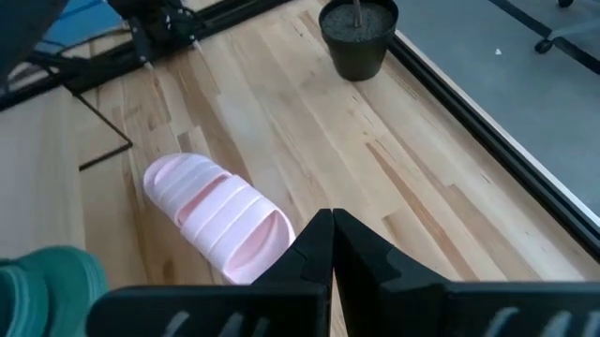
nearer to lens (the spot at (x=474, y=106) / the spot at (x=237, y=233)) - the spot at (x=237, y=233)
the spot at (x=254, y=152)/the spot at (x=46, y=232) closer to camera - the spot at (x=46, y=232)
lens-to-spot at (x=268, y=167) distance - 48.3 centimeters
